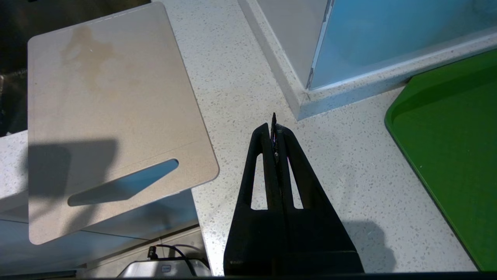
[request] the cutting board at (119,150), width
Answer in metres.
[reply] Roughly 0.246 m.
